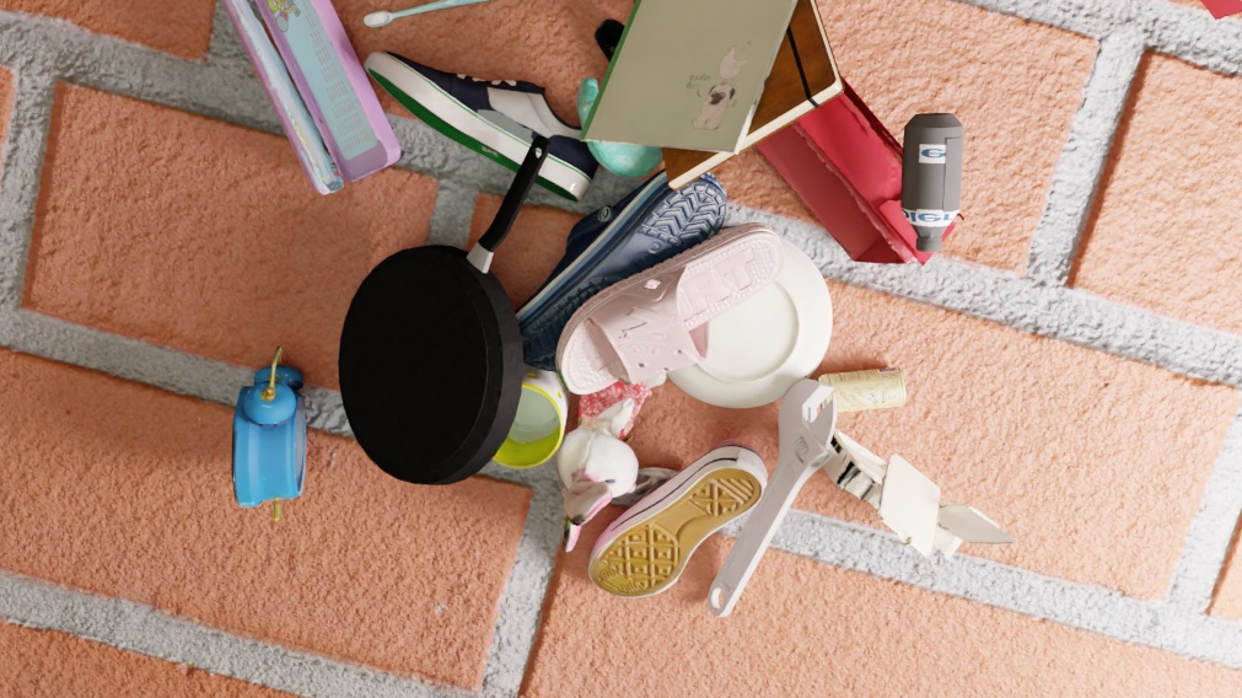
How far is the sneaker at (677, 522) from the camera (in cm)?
110.7
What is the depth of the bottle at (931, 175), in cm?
90.2
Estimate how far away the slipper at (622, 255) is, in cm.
106.5
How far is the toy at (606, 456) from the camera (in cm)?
107.6
